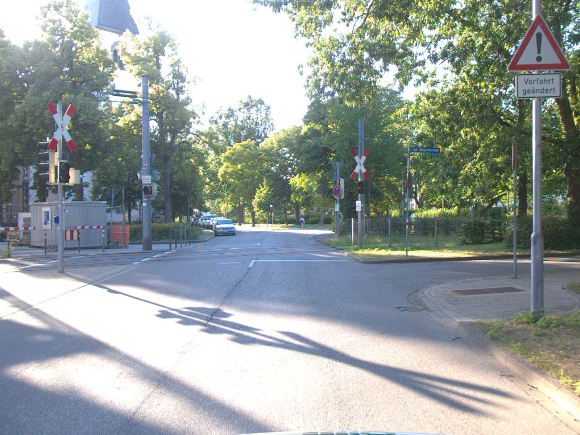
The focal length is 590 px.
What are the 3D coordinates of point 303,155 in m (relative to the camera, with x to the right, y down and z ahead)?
(1.00, -4.43, 43.76)

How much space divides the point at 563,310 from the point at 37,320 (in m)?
8.25

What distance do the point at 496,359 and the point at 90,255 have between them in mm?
21173

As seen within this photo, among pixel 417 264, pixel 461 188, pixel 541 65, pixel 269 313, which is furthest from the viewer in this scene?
pixel 461 188

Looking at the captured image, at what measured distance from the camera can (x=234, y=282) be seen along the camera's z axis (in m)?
14.2

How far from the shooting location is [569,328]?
7.25 meters

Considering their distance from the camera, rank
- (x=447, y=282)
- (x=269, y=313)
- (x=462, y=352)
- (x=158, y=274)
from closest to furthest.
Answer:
(x=462, y=352) < (x=269, y=313) < (x=447, y=282) < (x=158, y=274)

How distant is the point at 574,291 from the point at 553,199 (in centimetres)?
1442

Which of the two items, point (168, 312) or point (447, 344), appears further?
point (168, 312)

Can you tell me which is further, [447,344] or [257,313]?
[257,313]

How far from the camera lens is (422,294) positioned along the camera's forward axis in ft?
37.0

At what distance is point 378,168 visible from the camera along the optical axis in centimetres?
3922

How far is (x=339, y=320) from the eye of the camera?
8.83 metres

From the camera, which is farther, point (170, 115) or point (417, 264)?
point (170, 115)

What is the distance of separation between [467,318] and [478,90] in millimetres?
10229

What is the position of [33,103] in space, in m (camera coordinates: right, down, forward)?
(-17.52, -7.46, 40.92)

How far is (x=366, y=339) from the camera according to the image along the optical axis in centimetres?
747

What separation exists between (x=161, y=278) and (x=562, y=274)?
32.1 feet

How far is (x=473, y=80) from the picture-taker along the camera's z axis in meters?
16.6

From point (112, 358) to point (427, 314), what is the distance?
5029mm

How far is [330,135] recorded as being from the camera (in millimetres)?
44717

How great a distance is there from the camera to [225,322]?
8.97 metres

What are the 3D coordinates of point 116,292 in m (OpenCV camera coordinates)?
(-3.71, 1.53, 12.76)
